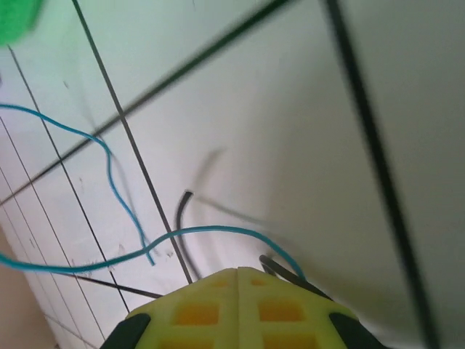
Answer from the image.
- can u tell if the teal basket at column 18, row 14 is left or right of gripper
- Left.
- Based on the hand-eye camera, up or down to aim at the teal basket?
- Up.
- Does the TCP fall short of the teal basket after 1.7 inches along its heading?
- Yes.
